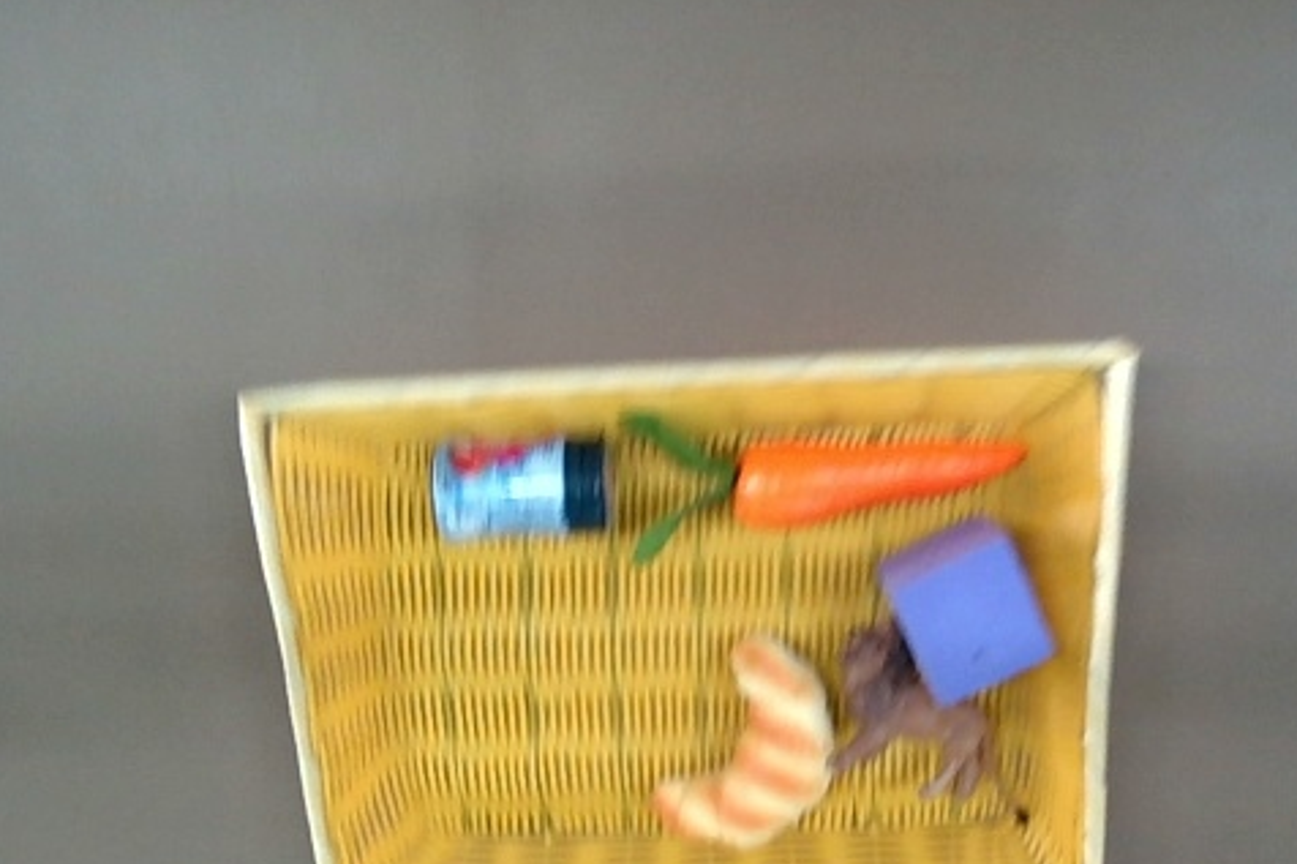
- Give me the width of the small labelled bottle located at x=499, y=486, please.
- around 4.2 centimetres
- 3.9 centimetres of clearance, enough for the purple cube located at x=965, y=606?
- no
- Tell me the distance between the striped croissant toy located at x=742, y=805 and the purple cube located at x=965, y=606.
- around 15.5 centimetres
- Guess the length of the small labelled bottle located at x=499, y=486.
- around 8.1 centimetres
